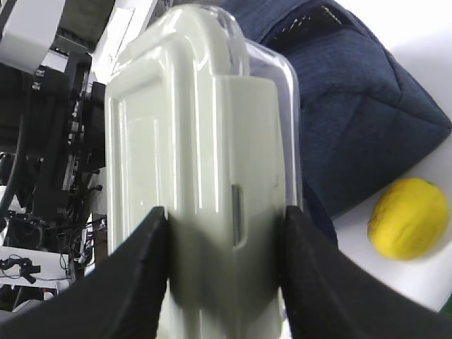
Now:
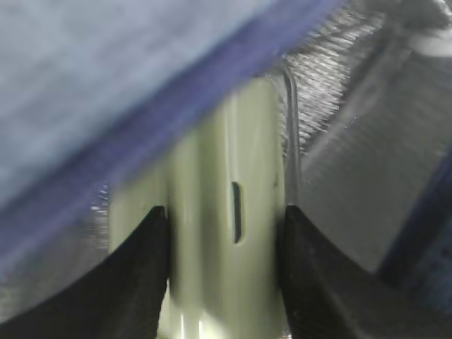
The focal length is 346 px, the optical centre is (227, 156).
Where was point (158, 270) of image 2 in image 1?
on the gripper
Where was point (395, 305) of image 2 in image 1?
on the gripper
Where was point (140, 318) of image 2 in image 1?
on the gripper
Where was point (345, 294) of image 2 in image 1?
on the gripper
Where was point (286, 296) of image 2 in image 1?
on the gripper
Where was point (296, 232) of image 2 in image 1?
on the gripper
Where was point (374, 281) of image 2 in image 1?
on the gripper
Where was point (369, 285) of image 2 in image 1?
on the gripper
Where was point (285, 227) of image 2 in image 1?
on the gripper
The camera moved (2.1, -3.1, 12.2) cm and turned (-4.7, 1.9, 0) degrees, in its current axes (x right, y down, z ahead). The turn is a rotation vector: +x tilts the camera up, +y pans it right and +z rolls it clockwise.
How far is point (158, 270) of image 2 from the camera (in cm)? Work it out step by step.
In image 1: it moves with the camera, so can't triangulate
Depth ≈ 9.5 cm
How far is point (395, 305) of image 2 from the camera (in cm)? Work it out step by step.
In image 1: it moves with the camera, so can't triangulate
Depth ≈ 6.5 cm
